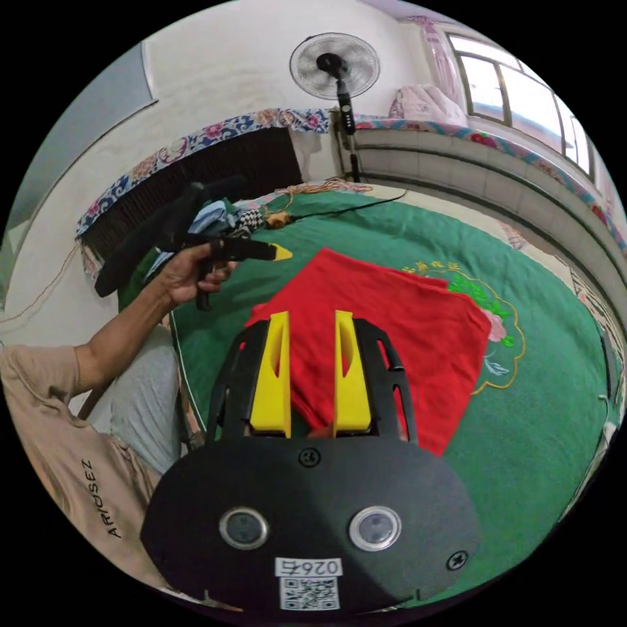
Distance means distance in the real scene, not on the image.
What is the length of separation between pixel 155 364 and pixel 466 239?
78.4 centimetres

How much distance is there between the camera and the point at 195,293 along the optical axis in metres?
0.251

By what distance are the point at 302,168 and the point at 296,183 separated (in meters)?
0.183

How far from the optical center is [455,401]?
166 millimetres

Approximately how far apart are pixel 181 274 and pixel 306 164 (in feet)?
4.759

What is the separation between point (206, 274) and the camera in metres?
0.248

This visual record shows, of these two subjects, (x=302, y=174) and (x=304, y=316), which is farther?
(x=302, y=174)

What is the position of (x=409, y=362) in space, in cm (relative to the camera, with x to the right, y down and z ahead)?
(11.6, 5.8, 20.4)

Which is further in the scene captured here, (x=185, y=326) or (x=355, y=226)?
(x=355, y=226)

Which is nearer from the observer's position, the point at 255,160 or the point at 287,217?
the point at 287,217

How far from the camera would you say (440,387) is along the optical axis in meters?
0.180

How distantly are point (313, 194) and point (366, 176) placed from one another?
0.857 meters

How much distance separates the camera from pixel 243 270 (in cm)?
45.4

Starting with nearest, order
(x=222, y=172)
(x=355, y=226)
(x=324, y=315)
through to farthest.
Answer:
1. (x=324, y=315)
2. (x=355, y=226)
3. (x=222, y=172)

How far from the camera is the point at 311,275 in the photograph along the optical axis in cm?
31.7

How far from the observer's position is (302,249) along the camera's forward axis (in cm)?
47.0

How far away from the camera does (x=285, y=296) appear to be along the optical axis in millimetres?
305

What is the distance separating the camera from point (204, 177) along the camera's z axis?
2.372 feet

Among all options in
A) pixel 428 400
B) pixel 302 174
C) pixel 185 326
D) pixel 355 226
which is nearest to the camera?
pixel 428 400

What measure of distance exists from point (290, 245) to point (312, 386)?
0.400 meters

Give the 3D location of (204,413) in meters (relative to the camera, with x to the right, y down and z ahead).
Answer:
(-0.179, 0.157, 0.237)

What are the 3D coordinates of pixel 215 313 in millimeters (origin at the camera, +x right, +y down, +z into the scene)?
(-221, -4, 371)

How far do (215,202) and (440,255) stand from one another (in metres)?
0.631
